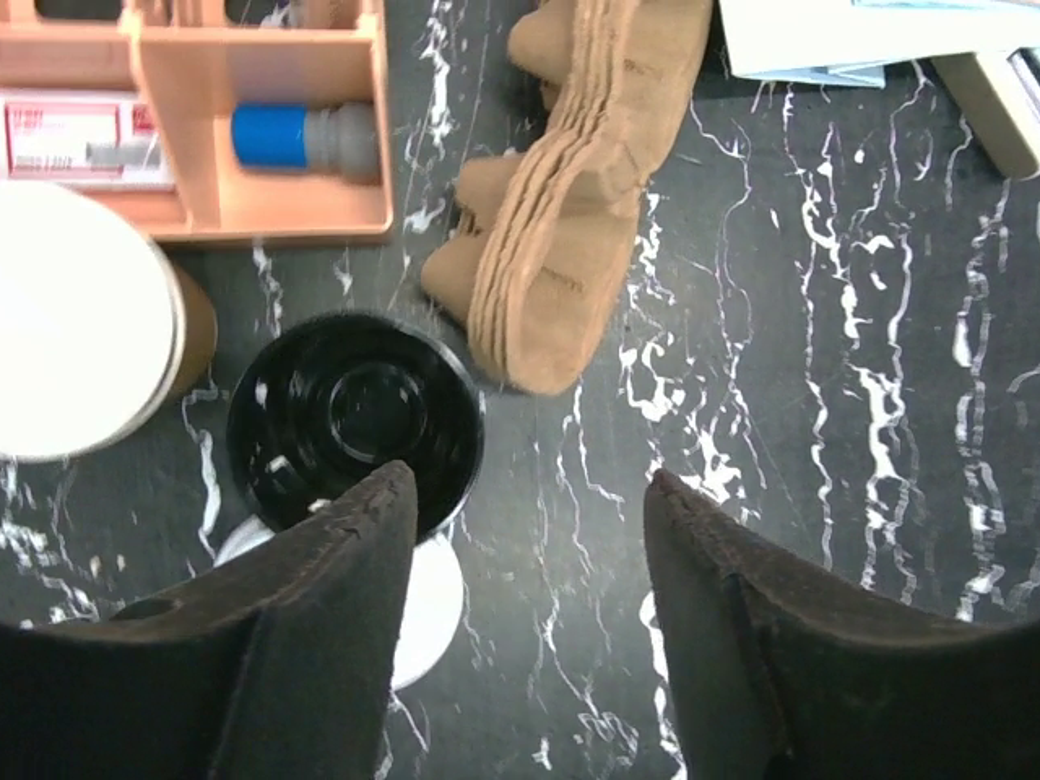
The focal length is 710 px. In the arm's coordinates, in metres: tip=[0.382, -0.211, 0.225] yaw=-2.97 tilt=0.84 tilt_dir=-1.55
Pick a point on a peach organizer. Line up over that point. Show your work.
Peach organizer: pixel (199, 64)
Where the gripper would land: (482, 431)
Error right in the image ≈ -0.104 m
Error up in the image ≈ 0.137 m
Image right, in the arm's axes = (cos(yaw), sin(yaw)) = (cos(-2.97), sin(-2.97)) = (-0.985, -0.171)
Image up, in the arm's axes = (-sin(yaw), cos(yaw)) = (0.171, -0.985)
Move = error right * image right + error up * image up = -0.104 * (-0.985, -0.171) + 0.137 * (0.171, -0.985) = (0.126, -0.117) m
Target = tip + move = (0.382, -0.211) + (0.126, -0.117) = (0.508, -0.328) m
Length of the move = sqrt(0.126^2 + (-0.117)^2) = 0.172 m
Lined up before the move (within 0.02 m)? 0.172 >= 0.02, so no
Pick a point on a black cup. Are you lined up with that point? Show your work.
Black cup: pixel (356, 397)
Where the gripper would land: (482, 431)
Error right in the image ≈ -0.052 m
Error up in the image ≈ 0.009 m
Image right, in the arm's axes = (cos(yaw), sin(yaw)) = (cos(-2.97), sin(-2.97)) = (-0.985, -0.171)
Image up, in the arm's axes = (-sin(yaw), cos(yaw)) = (0.171, -0.985)
Move = error right * image right + error up * image up = -0.052 * (-0.985, -0.171) + 0.009 * (0.171, -0.985) = (0.053, 0.000) m
Target = tip + move = (0.382, -0.211) + (0.053, 0.000) = (0.435, -0.211) m
Length of the move = sqrt(0.053^2 + 0.000^2) = 0.053 m
Lined up (within 0.02 m)? 0.053 >= 0.02, so no
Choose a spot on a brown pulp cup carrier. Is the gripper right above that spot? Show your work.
Brown pulp cup carrier: pixel (524, 275)
Where the gripper would land: (482, 431)
Error right in the image ≈ 0.015 m
Error up in the image ≈ 0.056 m
Image right, in the arm's axes = (cos(yaw), sin(yaw)) = (cos(-2.97), sin(-2.97)) = (-0.985, -0.171)
Image up, in the arm's axes = (-sin(yaw), cos(yaw)) = (0.171, -0.985)
Move = error right * image right + error up * image up = 0.015 * (-0.985, -0.171) + 0.056 * (0.171, -0.985) = (-0.005, -0.058) m
Target = tip + move = (0.382, -0.211) + (-0.005, -0.058) = (0.377, -0.269) m
Length of the move = sqrt((-0.005)^2 + (-0.058)^2) = 0.058 m
Lined up (within 0.02 m)? 0.058 >= 0.02, so no
